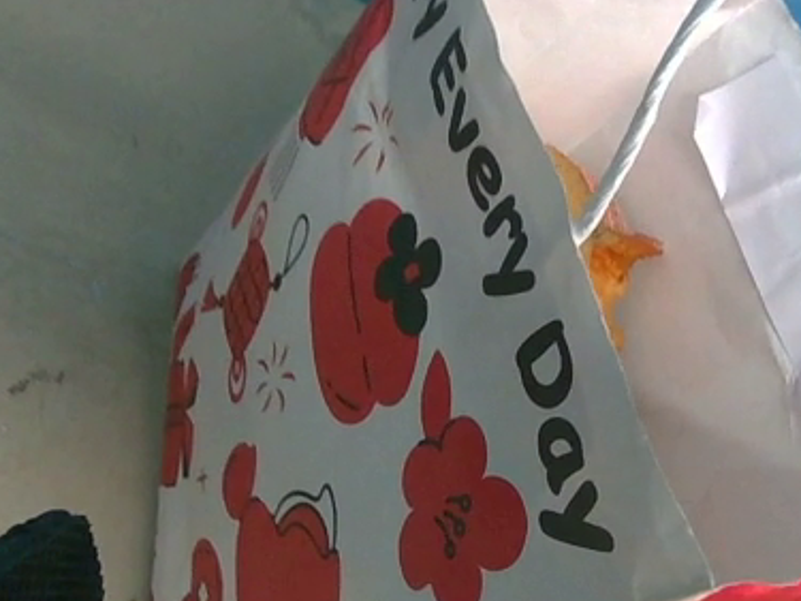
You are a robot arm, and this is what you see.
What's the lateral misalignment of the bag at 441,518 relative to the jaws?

Left 0.011 m.

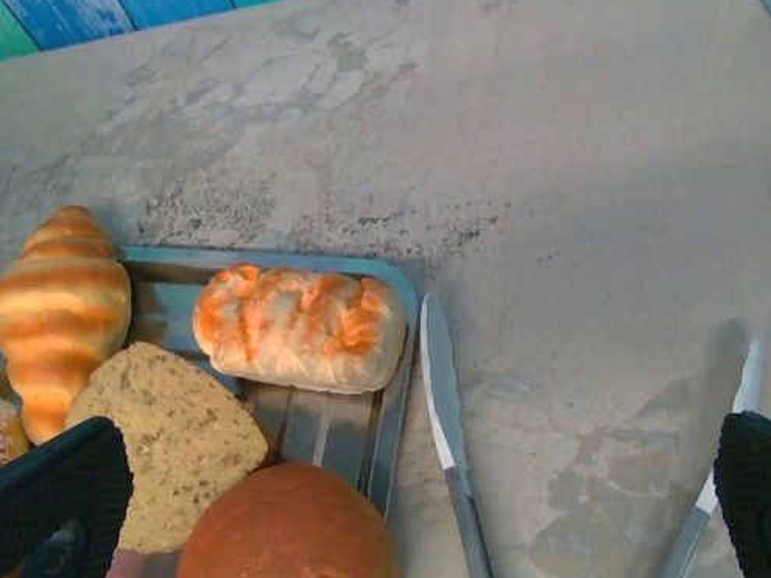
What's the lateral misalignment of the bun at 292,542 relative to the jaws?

Left 0.051 m.

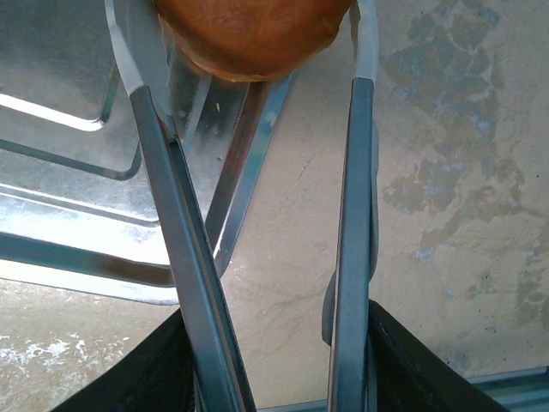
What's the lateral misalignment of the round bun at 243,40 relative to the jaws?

Left 0.015 m.

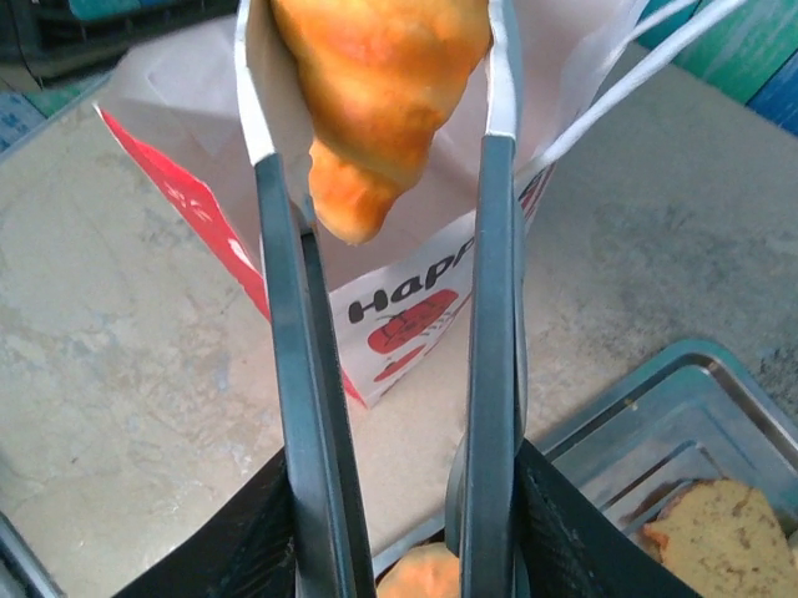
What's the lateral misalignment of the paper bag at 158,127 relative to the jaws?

Left 0.093 m.

